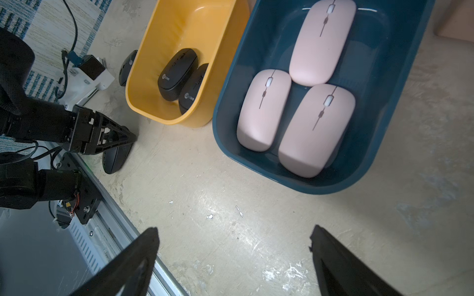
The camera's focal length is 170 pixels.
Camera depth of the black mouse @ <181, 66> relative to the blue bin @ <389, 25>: farther.
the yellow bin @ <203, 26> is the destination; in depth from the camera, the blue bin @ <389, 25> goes farther
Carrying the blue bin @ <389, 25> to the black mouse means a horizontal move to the left in the frame.
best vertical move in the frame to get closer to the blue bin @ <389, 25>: up
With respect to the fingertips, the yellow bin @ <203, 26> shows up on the left side of the frame.
